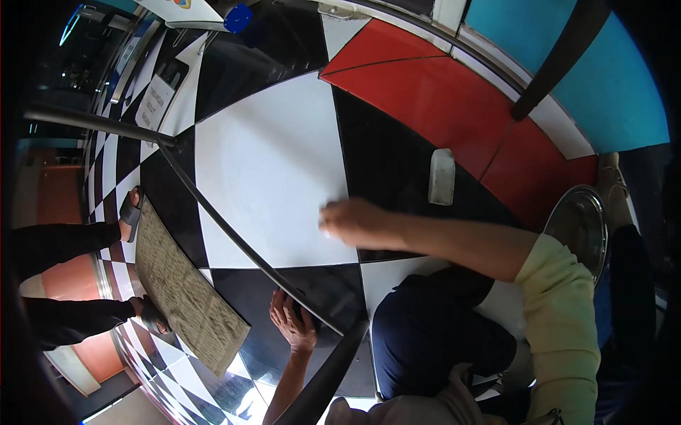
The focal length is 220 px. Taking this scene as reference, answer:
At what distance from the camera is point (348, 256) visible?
40.1 centimetres

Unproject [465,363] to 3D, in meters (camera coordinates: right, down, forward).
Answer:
(0.207, 0.259, 0.262)

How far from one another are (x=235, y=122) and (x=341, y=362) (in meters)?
0.52

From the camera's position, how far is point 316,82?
0.39 meters

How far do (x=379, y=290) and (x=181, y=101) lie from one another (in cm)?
76.9

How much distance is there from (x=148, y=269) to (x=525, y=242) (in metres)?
1.08

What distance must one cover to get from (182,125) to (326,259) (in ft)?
1.89

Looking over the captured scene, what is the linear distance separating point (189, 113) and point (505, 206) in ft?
2.67

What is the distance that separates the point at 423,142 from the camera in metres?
0.35

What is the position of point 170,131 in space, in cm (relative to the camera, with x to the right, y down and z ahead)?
(-55.5, -25.8, 49.8)

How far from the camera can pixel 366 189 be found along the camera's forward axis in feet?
1.26

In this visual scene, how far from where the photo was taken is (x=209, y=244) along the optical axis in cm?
49.1

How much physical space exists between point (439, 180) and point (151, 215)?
85.7 cm

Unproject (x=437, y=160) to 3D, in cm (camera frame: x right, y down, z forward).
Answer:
(14.8, -8.1, 31.7)

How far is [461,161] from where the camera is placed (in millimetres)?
344

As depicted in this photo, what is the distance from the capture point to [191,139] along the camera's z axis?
0.48 meters

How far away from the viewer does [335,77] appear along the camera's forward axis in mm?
383

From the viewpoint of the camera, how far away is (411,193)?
0.36 metres
